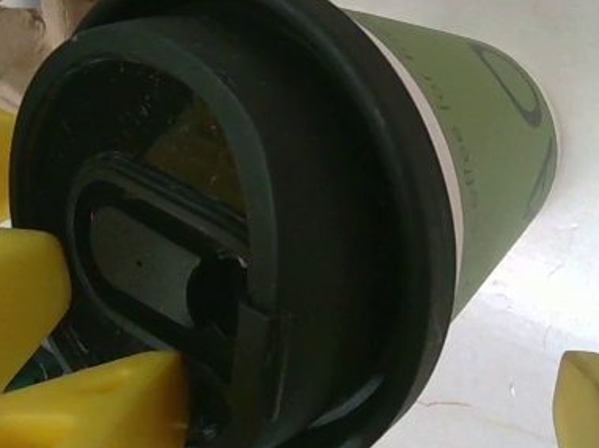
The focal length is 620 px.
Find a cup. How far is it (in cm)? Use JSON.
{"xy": [280, 181], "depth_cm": 7.4}
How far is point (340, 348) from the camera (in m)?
0.08
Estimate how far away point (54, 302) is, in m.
0.10
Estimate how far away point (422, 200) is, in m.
0.08
